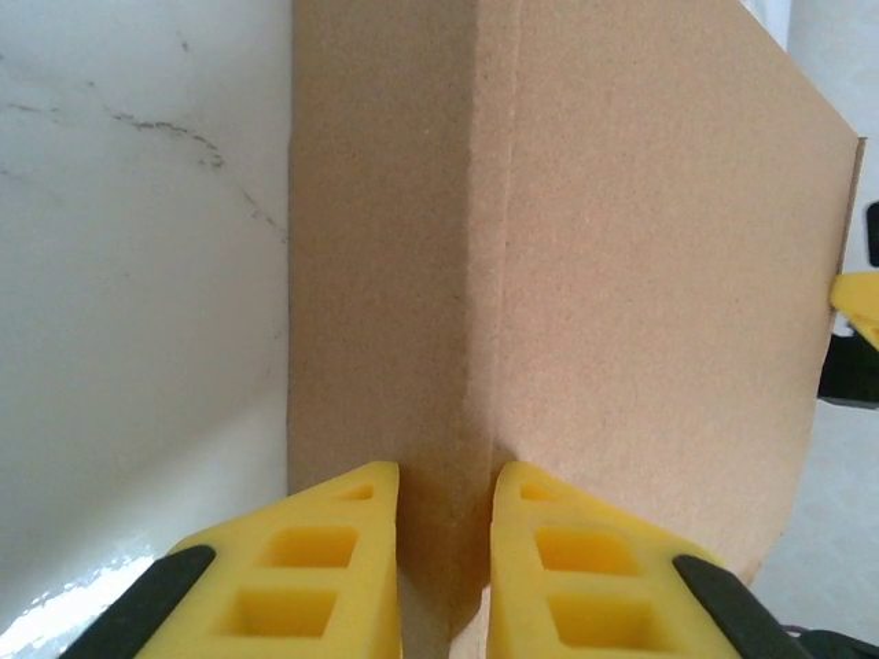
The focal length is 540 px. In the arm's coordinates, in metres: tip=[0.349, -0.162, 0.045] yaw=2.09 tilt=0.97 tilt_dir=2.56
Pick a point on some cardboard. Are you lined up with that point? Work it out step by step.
Cardboard: at (572, 206)
Going straight down, the gripper lands at: (306, 446)
Error right in the image ~ 0.018 m
Error up in the image ~ 0.050 m
Image right, in the arm's axes = (cos(yaw), sin(yaw)) = (cos(2.09), sin(2.09)) = (-0.496, 0.868)
Image up, in the arm's axes = (-sin(yaw), cos(yaw)) = (-0.868, -0.496)
Move = error right * image right + error up * image up = 0.018 * (-0.496, 0.868) + 0.050 * (-0.868, -0.496) = (-0.052, -0.009) m
Goal = tip + move = (0.349, -0.162) + (-0.052, -0.009) = (0.297, -0.171) m
Length of the move = sqrt((-0.052)**2 + (-0.009)**2) = 0.053 m
Lined up (within 0.02 m)? 0.053 >= 0.02, so no
